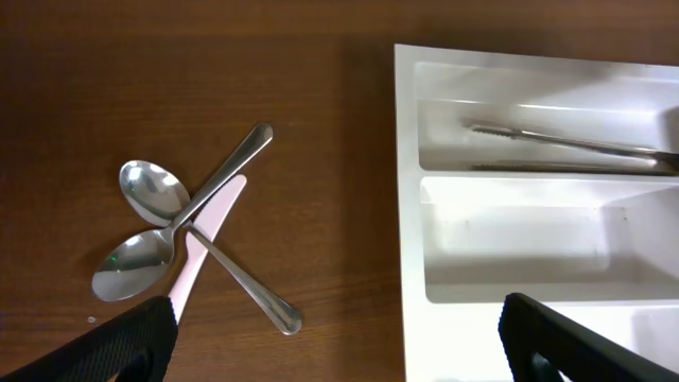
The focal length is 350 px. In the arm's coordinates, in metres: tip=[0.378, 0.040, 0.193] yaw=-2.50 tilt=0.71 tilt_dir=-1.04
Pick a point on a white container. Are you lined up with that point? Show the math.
White container: pixel (411, 213)
Spot straight below the gripper: (316, 290)
Error right in the image: about 0.069 m
Error up in the image: about 0.059 m
Image right, in the arm's axes = (cos(yaw), sin(yaw)) = (cos(-2.50), sin(-2.50)) = (-0.801, -0.598)
Image up, in the arm's axes = (-sin(yaw), cos(yaw)) = (0.598, -0.801)
Move = error right * image right + error up * image up = 0.069 * (-0.801, -0.598) + 0.059 * (0.598, -0.801) = (-0.020, -0.089) m
Goal = tip + move = (0.378, 0.040) + (-0.020, -0.089) = (0.358, -0.049) m
Length of the move = sqrt((-0.020)^2 + (-0.089)^2) = 0.091 m
Lined up (within 0.02 m)? 0.091 >= 0.02, so no
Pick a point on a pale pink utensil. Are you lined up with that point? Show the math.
Pale pink utensil: pixel (213, 216)
Spot straight below the gripper: (316, 290)
Error right in the image: about -0.089 m
Error up in the image: about 0.060 m
Image right, in the arm's axes = (cos(yaw), sin(yaw)) = (cos(-2.50), sin(-2.50)) = (-0.801, -0.598)
Image up, in the arm's axes = (-sin(yaw), cos(yaw)) = (0.598, -0.801)
Move = error right * image right + error up * image up = -0.089 * (-0.801, -0.598) + 0.060 * (0.598, -0.801) = (0.107, 0.005) m
Goal = tip + move = (0.378, 0.040) + (0.107, 0.005) = (0.485, 0.045) m
Length of the move = sqrt(0.107^2 + 0.005^2) = 0.107 m
Lined up (within 0.02 m)? 0.107 >= 0.02, so no
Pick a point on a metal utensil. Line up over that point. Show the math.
Metal utensil: pixel (573, 140)
Spot straight below the gripper: (316, 290)
Error right in the image: about 0.257 m
Error up in the image: about 0.149 m
Image right, in the arm's axes = (cos(yaw), sin(yaw)) = (cos(-2.50), sin(-2.50)) = (-0.801, -0.598)
Image up, in the arm's axes = (-sin(yaw), cos(yaw)) = (0.598, -0.801)
Move = error right * image right + error up * image up = 0.257 * (-0.801, -0.598) + 0.149 * (0.598, -0.801) = (-0.117, -0.273) m
Goal = tip + move = (0.378, 0.040) + (-0.117, -0.273) = (0.261, -0.233) m
Length of the move = sqrt((-0.117)^2 + (-0.273)^2) = 0.297 m
Lined up before the move (within 0.02 m)? 0.297 >= 0.02, so no
